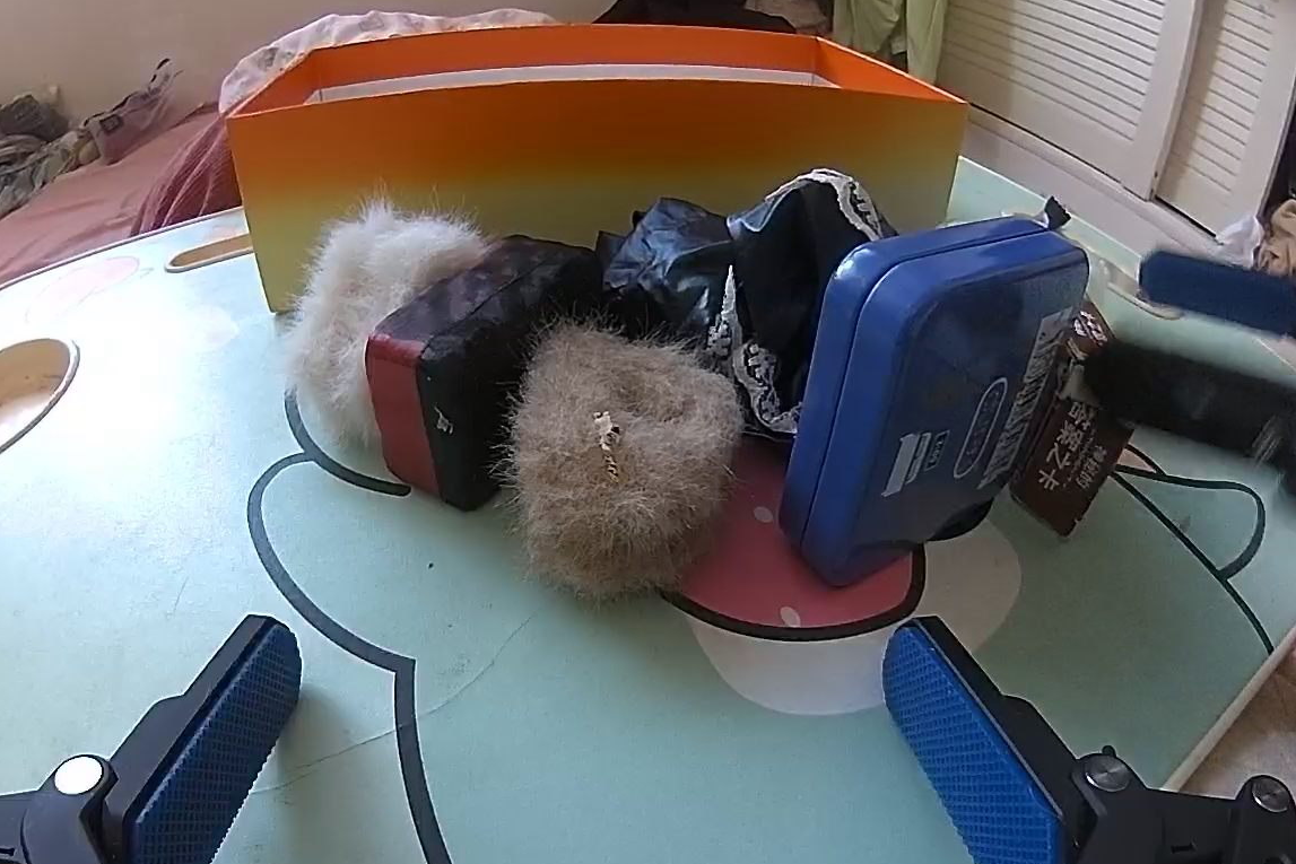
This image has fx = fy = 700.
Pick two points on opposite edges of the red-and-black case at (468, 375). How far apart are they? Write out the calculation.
Actual size ≈ 6.3 cm
Endpoints: (387, 460), (590, 250)
Size in pixels = √((590 - 387)² + (460 - 250)²) = 292 px
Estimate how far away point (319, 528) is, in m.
0.141
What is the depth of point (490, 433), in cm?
14.1
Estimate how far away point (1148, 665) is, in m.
0.107
